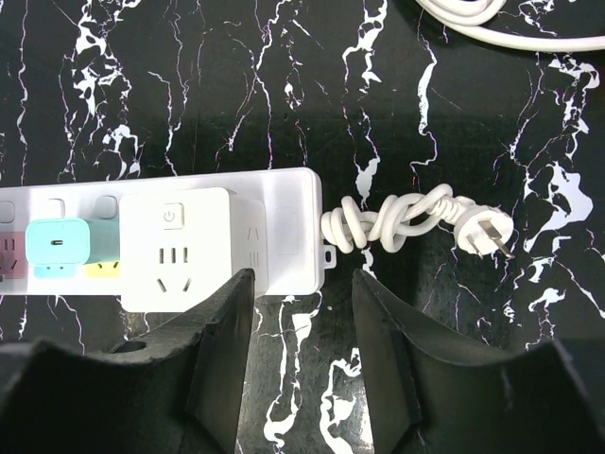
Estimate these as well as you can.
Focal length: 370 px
- In terms of distance from the camera, does pixel 415,337 exceed pixel 335,355?
- no
- In terms of distance from the camera, does pixel 40,217 exceed pixel 38,56?
- no
- In terms of distance from the camera, does pixel 530,130 exceed pixel 197,155?
- no
- What's the depth to pixel 338,85?
- approx. 25.6 cm
- Determine the distance from pixel 530,130 to pixel 38,56.
- approx. 37.7 cm
